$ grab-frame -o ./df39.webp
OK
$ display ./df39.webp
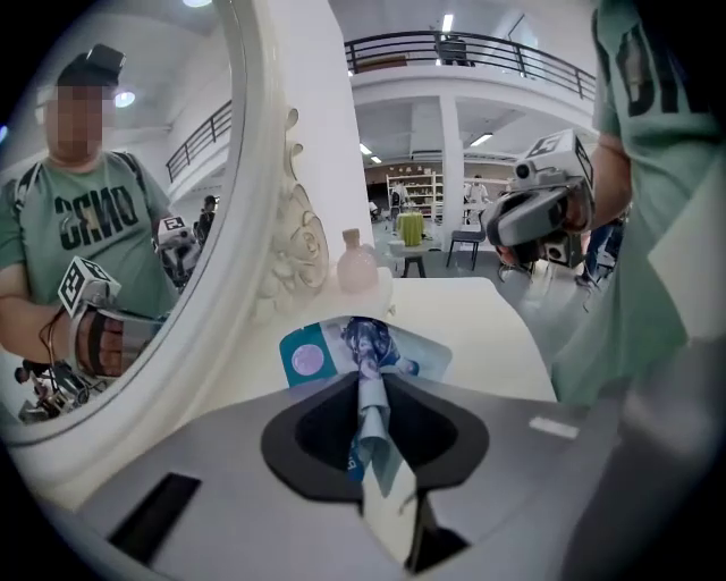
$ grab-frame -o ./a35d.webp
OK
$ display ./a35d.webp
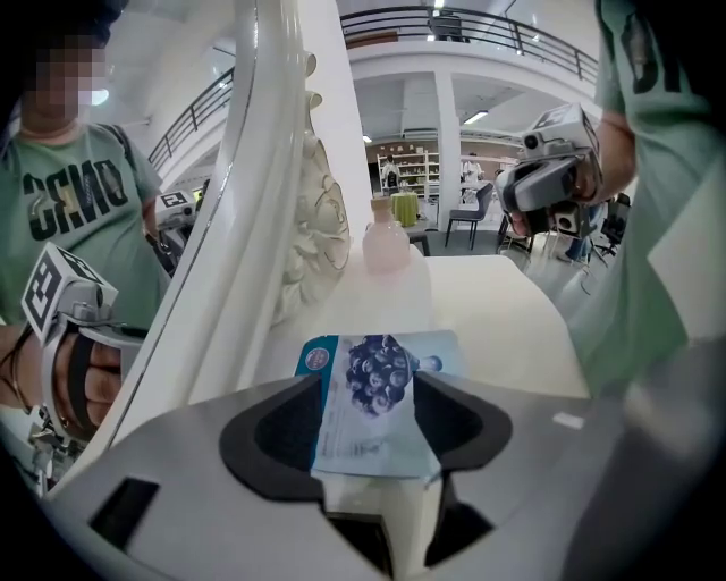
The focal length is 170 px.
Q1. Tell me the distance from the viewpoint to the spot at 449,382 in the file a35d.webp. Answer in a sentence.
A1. The spot at 449,382 in the file a35d.webp lies at roughly 2.8 in from the camera.

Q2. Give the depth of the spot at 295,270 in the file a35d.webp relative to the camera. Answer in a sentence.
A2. The estimated depth of the spot at 295,270 in the file a35d.webp from the camera is 6.1 in.

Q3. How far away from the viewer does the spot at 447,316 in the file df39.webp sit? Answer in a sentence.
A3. The z-distance from the camera to the spot at 447,316 in the file df39.webp is 13.8 in.

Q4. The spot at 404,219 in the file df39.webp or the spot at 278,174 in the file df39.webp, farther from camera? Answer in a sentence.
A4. Looking at the spot at 404,219 in the file df39.webp and the spot at 278,174 in the file df39.webp, the one further back is the spot at 404,219 in the file df39.webp.

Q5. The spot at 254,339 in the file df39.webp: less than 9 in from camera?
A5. Yep.

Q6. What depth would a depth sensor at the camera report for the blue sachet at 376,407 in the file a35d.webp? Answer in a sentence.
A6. In camera coordinates, the blue sachet at 376,407 in the file a35d.webp has a depth of 4.6 in.

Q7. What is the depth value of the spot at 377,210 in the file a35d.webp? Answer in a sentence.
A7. The spot at 377,210 in the file a35d.webp appears at a camera distance of 9.3 in.

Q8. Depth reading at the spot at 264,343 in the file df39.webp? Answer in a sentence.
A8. The distance from the camera to the spot at 264,343 in the file df39.webp is 7.6 in.

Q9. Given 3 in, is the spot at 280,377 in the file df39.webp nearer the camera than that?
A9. Nope.

